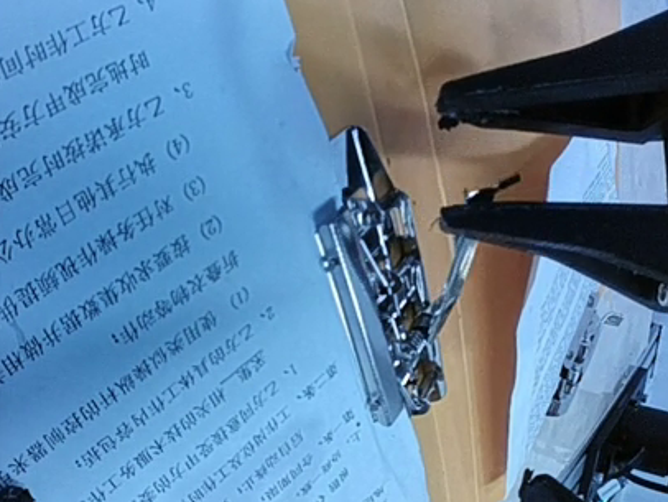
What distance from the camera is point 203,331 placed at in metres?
0.120

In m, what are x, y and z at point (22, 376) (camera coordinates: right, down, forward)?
(-0.054, 0.023, 0.091)

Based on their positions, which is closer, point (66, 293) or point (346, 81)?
point (66, 293)

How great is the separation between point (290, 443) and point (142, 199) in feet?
0.256

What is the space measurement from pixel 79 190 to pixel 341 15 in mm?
79

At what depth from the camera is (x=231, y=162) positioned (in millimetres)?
118

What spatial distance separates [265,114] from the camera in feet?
0.405

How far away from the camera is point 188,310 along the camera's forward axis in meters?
0.116

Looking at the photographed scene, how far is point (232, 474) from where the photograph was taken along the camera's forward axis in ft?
0.437

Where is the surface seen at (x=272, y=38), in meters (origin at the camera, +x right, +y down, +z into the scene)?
(-0.013, -0.046, 0.121)

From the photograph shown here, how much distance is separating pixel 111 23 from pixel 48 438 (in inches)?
3.05

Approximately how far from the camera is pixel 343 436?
0.163 metres

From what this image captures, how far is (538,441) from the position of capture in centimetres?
32.0

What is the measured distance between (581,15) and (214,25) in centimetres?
24.7

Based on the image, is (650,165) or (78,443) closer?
(78,443)

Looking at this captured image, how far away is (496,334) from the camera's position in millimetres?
230

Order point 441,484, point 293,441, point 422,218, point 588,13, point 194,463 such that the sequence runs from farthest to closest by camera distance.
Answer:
point 588,13
point 441,484
point 422,218
point 293,441
point 194,463

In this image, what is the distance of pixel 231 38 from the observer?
4.43 inches

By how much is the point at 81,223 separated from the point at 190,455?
5.9 centimetres

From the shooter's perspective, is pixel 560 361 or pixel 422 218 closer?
pixel 422 218

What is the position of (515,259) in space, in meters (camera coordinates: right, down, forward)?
(0.076, 0.004, 0.237)

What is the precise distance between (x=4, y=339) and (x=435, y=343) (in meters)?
0.126

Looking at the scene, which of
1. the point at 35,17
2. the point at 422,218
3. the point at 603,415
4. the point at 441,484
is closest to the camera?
the point at 35,17
